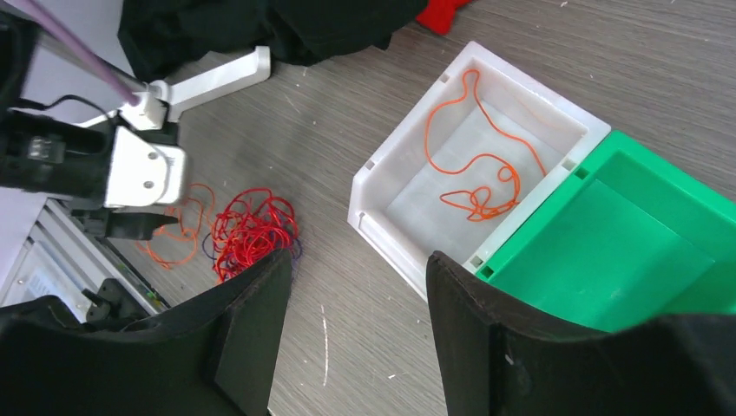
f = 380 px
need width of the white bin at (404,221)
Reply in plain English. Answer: The breadth of the white bin at (404,221) is about 12.3 cm.
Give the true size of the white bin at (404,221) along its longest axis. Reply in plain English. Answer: Physically, the white bin at (404,221) is about 18.0 cm in length.
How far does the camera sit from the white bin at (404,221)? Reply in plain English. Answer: In camera coordinates, the white bin at (404,221) has a depth of 36.5 cm.
